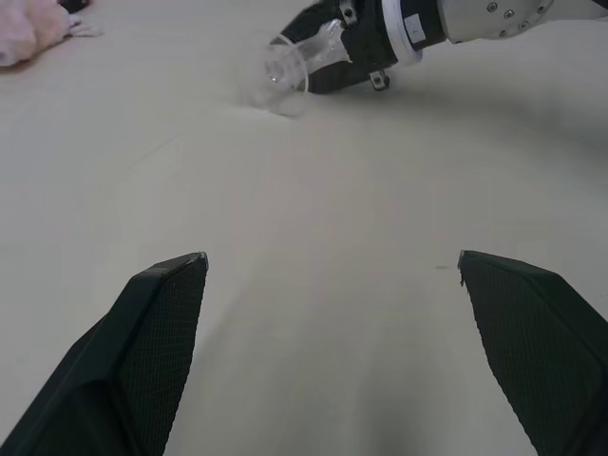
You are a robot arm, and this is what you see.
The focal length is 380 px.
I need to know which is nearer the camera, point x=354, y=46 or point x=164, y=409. point x=164, y=409
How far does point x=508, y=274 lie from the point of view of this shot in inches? 3.2
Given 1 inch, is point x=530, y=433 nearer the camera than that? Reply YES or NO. NO
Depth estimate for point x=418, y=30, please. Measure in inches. 10.4
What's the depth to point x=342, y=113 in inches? 12.6
